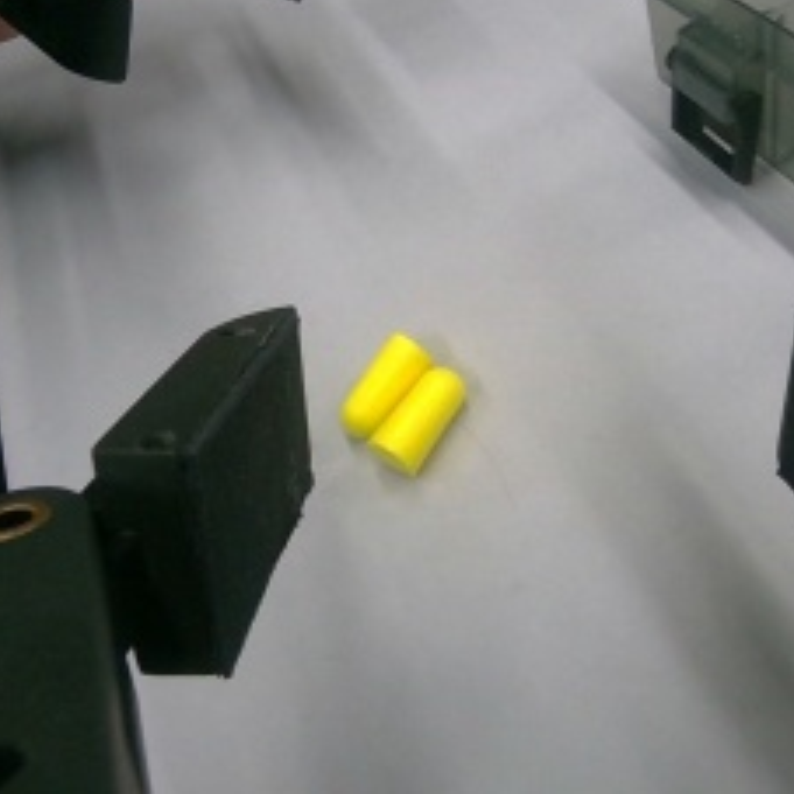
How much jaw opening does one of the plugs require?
2.2 centimeters
